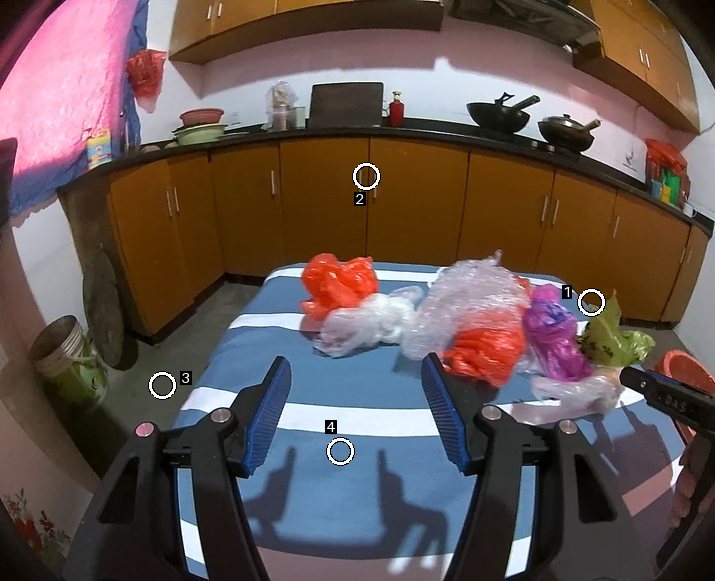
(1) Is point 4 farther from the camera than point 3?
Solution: no
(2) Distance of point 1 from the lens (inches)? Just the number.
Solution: 39.4
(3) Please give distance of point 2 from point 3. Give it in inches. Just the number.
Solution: 42.8
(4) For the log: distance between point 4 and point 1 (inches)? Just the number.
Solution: 56.6
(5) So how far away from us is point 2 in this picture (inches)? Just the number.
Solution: 38.5
